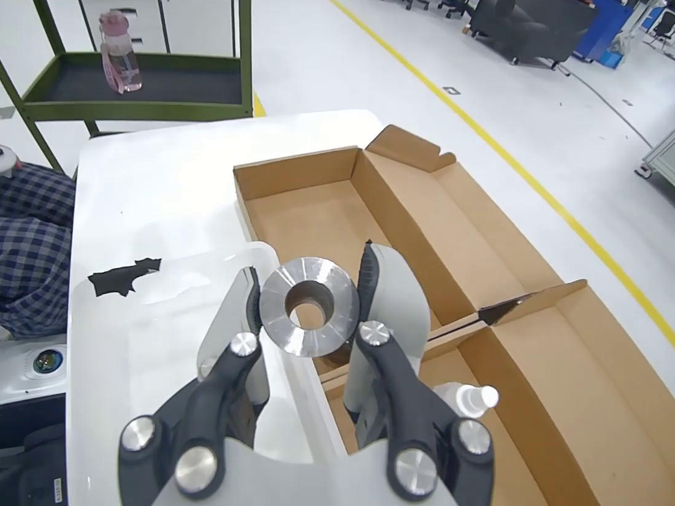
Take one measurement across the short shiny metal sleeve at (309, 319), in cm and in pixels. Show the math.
Physical size ≈ 4.0 cm
Endpoints: (309, 256), (309, 356)
Apparent size = 356 - 256 = 100 px
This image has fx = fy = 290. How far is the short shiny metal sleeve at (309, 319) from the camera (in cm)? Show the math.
Depth = focal length · physical size / apparent size = 290 · 4.0 / 100 = 11.6 cm
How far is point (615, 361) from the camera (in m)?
0.382
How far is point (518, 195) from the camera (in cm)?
161.8
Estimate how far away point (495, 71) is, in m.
2.561
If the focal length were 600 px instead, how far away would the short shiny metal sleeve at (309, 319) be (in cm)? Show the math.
Depth = focal length · physical size / apparent size = 600 · 4.0 / 100 = 24.0 cm
